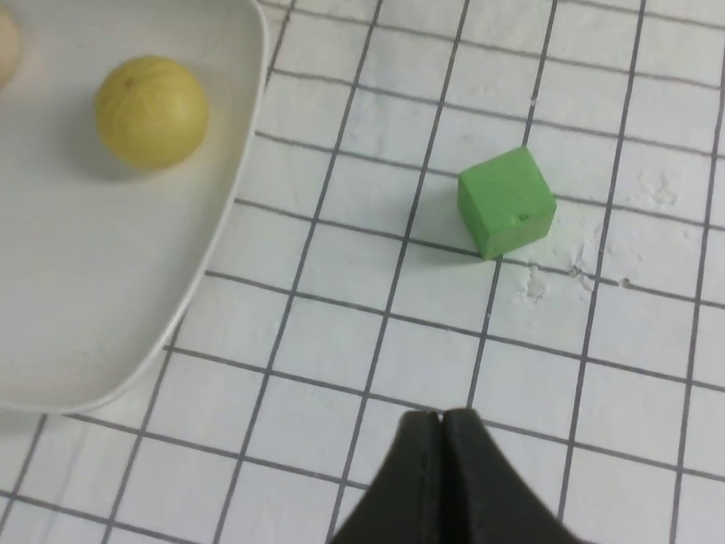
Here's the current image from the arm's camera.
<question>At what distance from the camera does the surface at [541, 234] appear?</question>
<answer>33.8 cm</answer>
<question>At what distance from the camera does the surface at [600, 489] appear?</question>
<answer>30.1 cm</answer>
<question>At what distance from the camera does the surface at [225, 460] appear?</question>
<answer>32.6 cm</answer>
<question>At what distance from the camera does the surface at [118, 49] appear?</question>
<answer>39.7 cm</answer>
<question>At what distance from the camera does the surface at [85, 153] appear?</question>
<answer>38.0 cm</answer>
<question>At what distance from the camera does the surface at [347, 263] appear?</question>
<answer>35.2 cm</answer>
